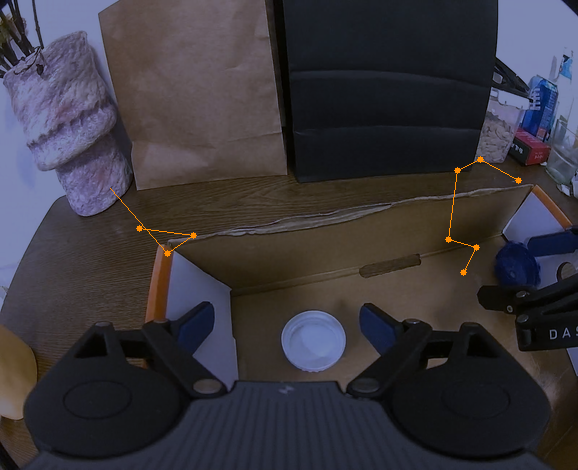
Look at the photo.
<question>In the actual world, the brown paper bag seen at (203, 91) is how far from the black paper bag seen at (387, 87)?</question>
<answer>about 19.4 cm</answer>
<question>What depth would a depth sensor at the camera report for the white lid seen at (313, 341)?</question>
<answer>about 16.1 cm</answer>
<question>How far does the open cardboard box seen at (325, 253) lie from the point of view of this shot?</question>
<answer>about 19.2 cm</answer>
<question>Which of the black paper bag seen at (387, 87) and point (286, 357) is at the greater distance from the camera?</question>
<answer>the black paper bag seen at (387, 87)</answer>
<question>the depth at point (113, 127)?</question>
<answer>about 27.0 cm</answer>
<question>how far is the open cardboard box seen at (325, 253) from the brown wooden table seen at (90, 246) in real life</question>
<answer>about 27.1 cm</answer>
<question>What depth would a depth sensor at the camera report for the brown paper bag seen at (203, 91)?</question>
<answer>about 24.8 cm</answer>
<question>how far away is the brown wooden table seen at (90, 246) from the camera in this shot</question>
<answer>about 26.0 cm</answer>
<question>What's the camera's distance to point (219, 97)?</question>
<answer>about 25.3 cm</answer>
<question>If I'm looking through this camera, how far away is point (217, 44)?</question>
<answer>about 21.5 cm</answer>
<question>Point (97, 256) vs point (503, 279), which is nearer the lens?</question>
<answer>point (503, 279)</answer>
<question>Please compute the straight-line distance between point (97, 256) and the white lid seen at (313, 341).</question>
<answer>about 25.0 cm</answer>
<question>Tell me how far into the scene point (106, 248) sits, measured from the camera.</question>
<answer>about 25.5 cm</answer>
